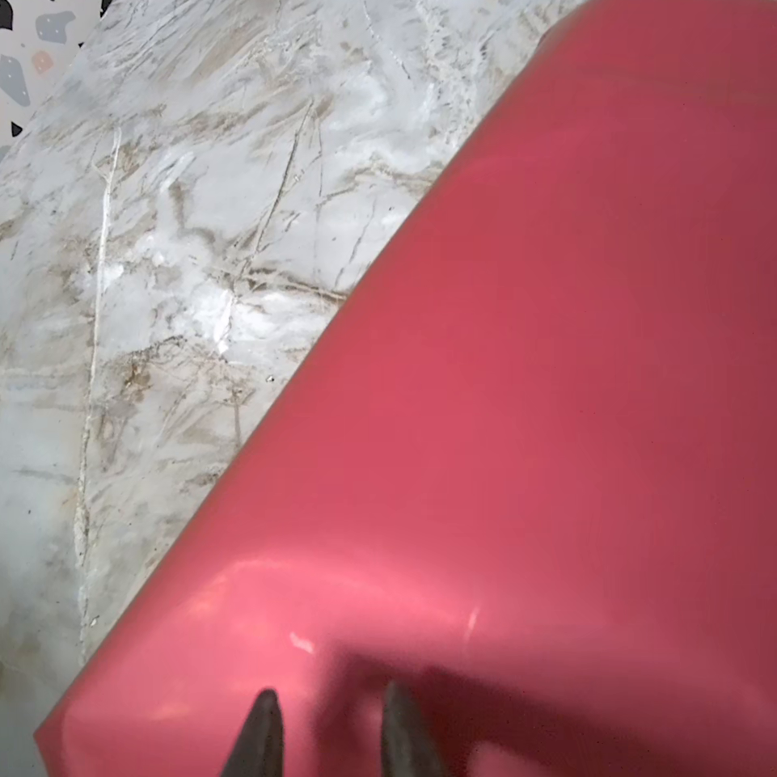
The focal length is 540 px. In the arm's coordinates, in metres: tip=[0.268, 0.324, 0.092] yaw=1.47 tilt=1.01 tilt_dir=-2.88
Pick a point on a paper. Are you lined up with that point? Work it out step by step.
Paper: pixel (660, 428)
Spot straight below the gripper: (341, 712)
Gap right in the picture ≈ 0.060 m
Gap up in the picture ≈ 0.039 m
Picture right, in the arm's axes = (cos(yaw), sin(yaw)) = (cos(1.47), sin(1.47)) = (0.101, 0.995)
Picture up, in the arm's axes = (-sin(yaw), cos(yaw)) = (-0.995, 0.101)
Move = gap right * picture right + gap up * picture up = 0.060 * (0.101, 0.995) + 0.039 * (-0.995, 0.101) = (-0.033, 0.064) m
Target = tip + move = (0.268, 0.324) + (-0.033, 0.064) = (0.235, 0.388) m
Length of the move = sqrt((-0.033)^2 + 0.064^2) = 0.072 m
Lined up (within 0.02 m)? 0.072 >= 0.02, so no
